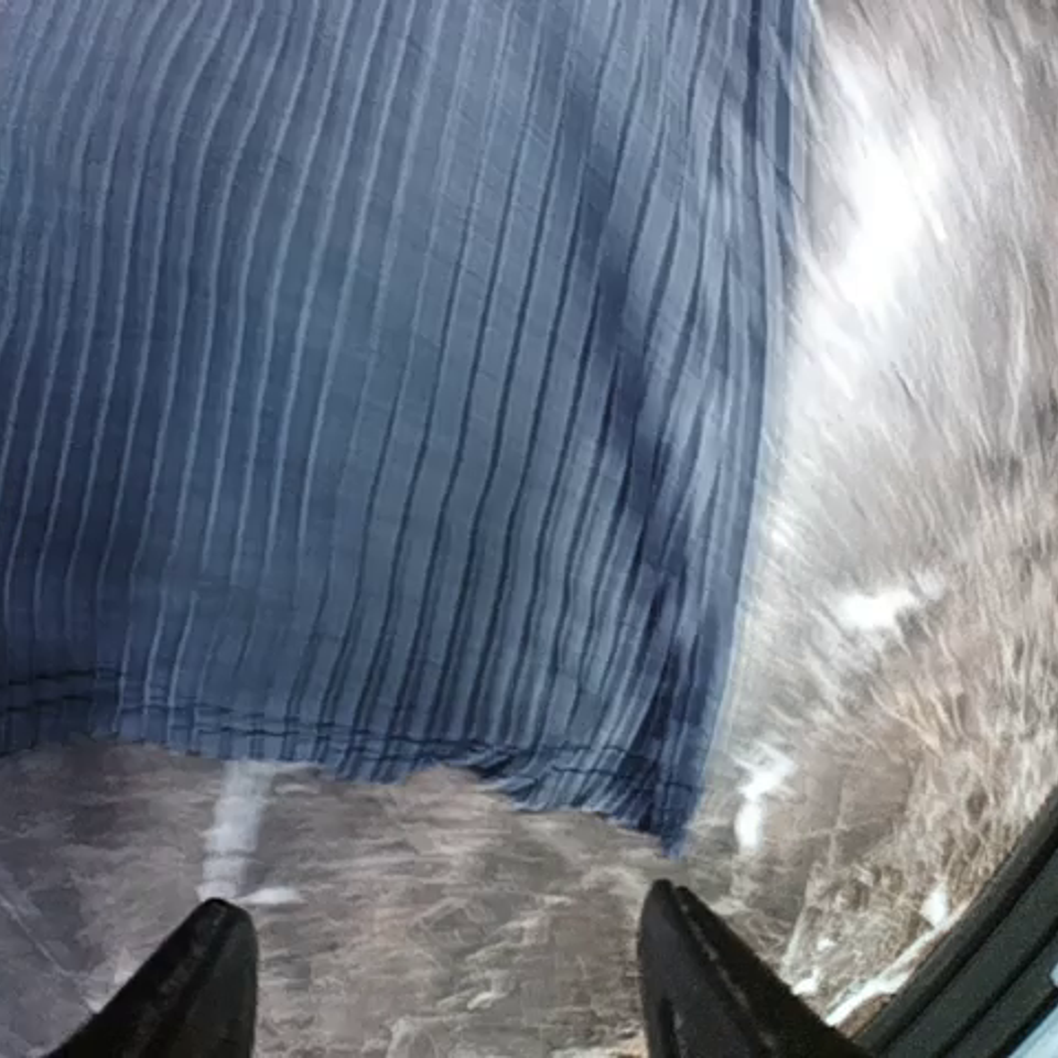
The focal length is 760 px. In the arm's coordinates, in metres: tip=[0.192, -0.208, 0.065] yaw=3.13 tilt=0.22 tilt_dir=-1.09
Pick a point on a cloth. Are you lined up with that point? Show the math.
Cloth: at (344, 342)
Where the gripper would land: (478, 722)
Gap right in the picture ≈ -0.025 m
Gap up in the picture ≈ 0.078 m
Picture right, in the arm's axes = (cos(yaw), sin(yaw)) = (cos(3.13), sin(3.13)) = (-1.000, 0.012)
Picture up, in the arm's axes = (-sin(yaw), cos(yaw)) = (-0.012, -1.000)
Move = gap right · picture right + gap up · picture up = -0.025 · (-1.000, 0.012) + 0.078 · (-0.012, -1.000) = (0.024, -0.078) m
Target = tip + move = (0.192, -0.208) + (0.024, -0.078) = (0.216, -0.286) m
Length of the move = √(0.024² + (-0.078)²) = 0.082 m
Lined up (within 0.02 m)? 0.082 ≥ 0.02, so no
